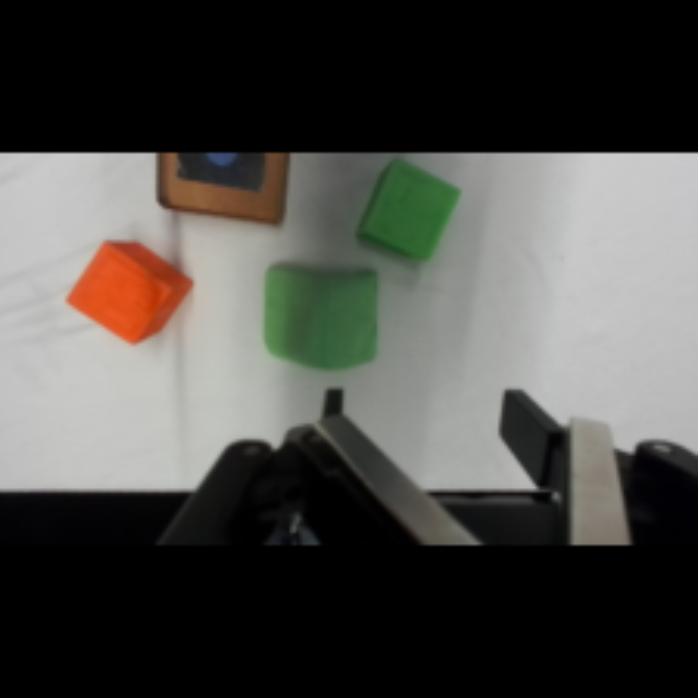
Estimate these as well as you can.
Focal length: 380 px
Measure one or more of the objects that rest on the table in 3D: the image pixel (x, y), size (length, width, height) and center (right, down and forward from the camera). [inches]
- orange cube: [126, 288]; [2.4, 2.4, 1.9]; [-6.5, -1.8, 11.8] in
- green cloth: [316, 319]; [3.7, 3.2, 1.7]; [-0.9, -1.1, 12.7] in

